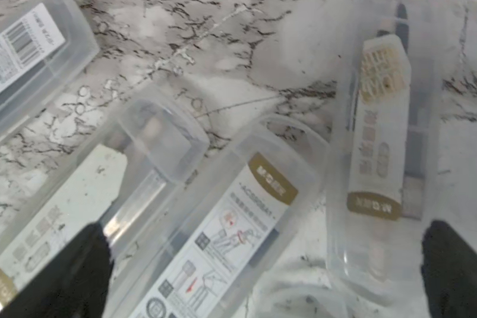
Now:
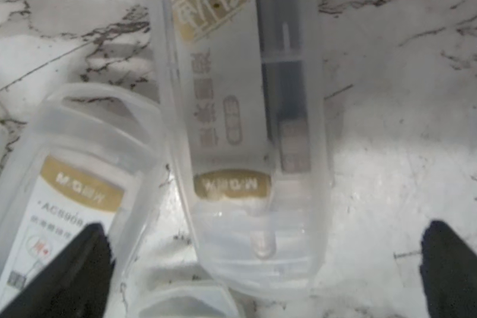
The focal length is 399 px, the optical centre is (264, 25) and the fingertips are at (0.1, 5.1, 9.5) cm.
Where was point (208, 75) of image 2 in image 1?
[373, 126]
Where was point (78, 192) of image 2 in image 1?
[269, 183]
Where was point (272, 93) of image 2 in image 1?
[408, 151]
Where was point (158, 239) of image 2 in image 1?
[289, 256]
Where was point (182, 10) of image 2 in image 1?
[366, 83]
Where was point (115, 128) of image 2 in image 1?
[295, 152]
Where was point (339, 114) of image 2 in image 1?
[439, 189]
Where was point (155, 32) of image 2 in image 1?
[341, 95]
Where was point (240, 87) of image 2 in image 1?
[392, 139]
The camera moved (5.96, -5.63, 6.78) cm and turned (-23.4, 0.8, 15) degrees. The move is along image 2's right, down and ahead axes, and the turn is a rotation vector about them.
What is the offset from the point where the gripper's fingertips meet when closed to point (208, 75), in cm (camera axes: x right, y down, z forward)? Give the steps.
Match in image 1: (373, 126)
Lens distortion: small
Without the rotation = (373, 126) rotated by (23.4, -0.8, -15) degrees = (367, -69)
Shift in x = 367 − 208 = 159 px
Pixels from centre = 367 − 264 = 103 px
Depth = (focal length × move right − pixels from centre × move ahead) ÷ shift = (399 × 5.96 − 103 × 6.78) ÷ 159 = (2378.04 − 698.34) ÷ 159 = 1679.7 ÷ 159 = 10.6 cm
Right of the camera = (x − centre x) × depth ÷ focal length = (208 − 264) × 10.6 ÷ 399 = -1.5 cm
Down from the camera = (y − centre y) × depth ÷ focal length = (75 − 25) × 10.6 ÷ 399 = 1.3 cm
Offset = (right, down, depth) − fingertips = (-1.5, 1.3, 10.6) − (0.1, 5.1, 9.5) = (-1.6, -3.8, 1.1) cm
Between the fingers? no
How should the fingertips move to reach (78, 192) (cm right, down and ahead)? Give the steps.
Match in image 1: (269, 183)
Lens distortion: small
Without the rotation = (269, 183) rotated by (23.4, -0.8, -15) degrees = (281, 9)
Shift in x = 281 − 78 = 203 px
Pixels from centre = 281 − 264 = 17 px
Depth = (focal length × move right − pixels from centre × move ahead) ÷ shift = (399 × 5.96 − 17 × 6.78) ÷ 203 = (2378.04 − 115.26) ÷ 203 = 2262.78 ÷ 203 = 11.1 cm
Right of the camera ≈ -5.2 cm
Down from the camera ≈ 4.3 cm
Offset = (right, down, depth) − fingertips = (-5.2, 4.3, 11.1) − (0.1, 5.1, 9.5) = (-5.3, -0.8, 1.6) cm
Between the fingers? no
